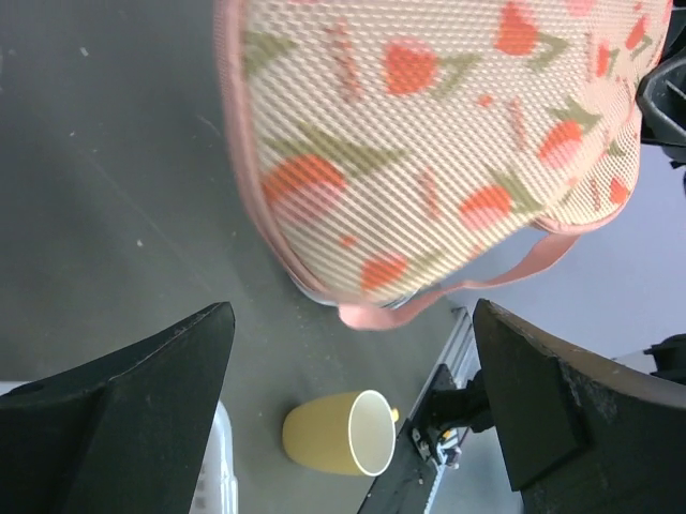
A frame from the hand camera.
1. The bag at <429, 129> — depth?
About 15.4 cm
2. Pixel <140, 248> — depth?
About 38.3 cm
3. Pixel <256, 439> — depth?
About 42.9 cm
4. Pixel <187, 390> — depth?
About 10.9 cm
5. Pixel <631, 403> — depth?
About 6.4 cm
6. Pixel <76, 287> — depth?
About 33.0 cm
